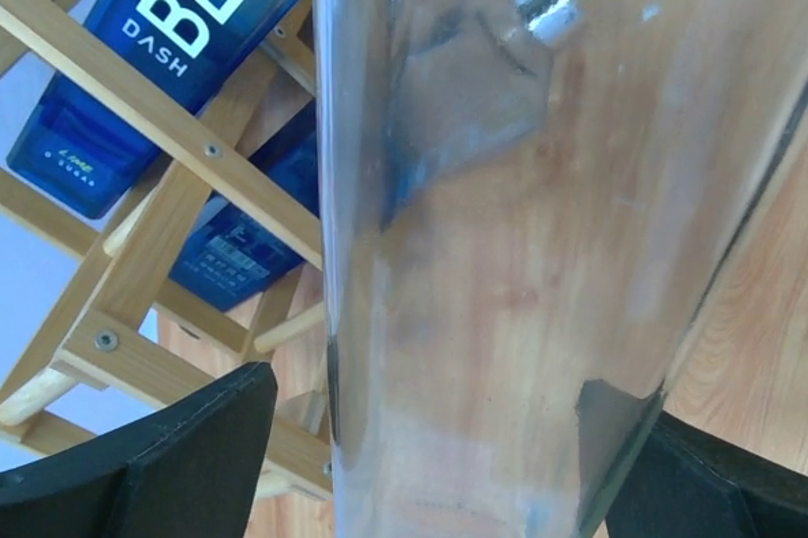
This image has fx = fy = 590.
If this image were spun half a turn, would the gripper appear left of the blue-labelled bottle seen at (234, 261)?
A. no B. yes
B
Suppose the picture is rotated 270 degrees clockwise. Is the rack seen at (89, 350) then in the top or bottom half?
A. bottom B. top
A
Which vertical edge of the picture, right or left, is furthest from the rack seen at (89, 350)?
A. left B. right
B
In the camera view, is neither 'the gripper is right of the blue-labelled bottle seen at (234, 261)' nor 'the blue-labelled bottle seen at (234, 261) is left of the gripper' false?
A. yes B. no
A
On a round trip from its current spot to the blue bottle seen at (184, 23) and back, does the gripper's return leg head left in the camera view?
A. yes B. no
B
